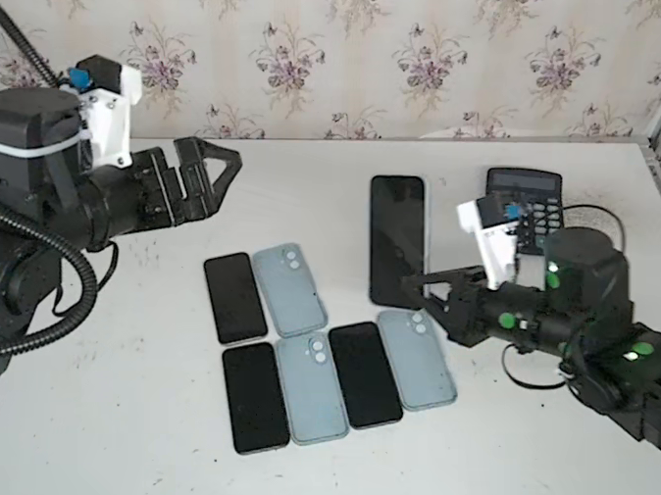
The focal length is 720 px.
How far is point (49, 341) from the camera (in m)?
0.430
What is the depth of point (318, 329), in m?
1.006
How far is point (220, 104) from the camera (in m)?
1.236
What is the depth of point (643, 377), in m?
0.578
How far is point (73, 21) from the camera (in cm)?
112.7
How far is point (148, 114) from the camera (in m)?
1.233
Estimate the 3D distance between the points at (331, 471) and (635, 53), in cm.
82.3
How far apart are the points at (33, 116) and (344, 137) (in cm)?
85.0
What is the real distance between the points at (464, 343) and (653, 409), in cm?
17.8
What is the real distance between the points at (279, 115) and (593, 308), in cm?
74.5
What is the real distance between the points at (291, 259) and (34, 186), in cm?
62.5
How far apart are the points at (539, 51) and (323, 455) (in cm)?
73.1
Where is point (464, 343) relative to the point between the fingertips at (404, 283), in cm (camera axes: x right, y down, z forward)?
4.5, 4.8, -9.1
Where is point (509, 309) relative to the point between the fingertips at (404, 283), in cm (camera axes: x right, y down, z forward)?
8.7, 1.5, -9.4
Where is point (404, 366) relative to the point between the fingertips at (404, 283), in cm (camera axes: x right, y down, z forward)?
2.4, 12.7, 17.5
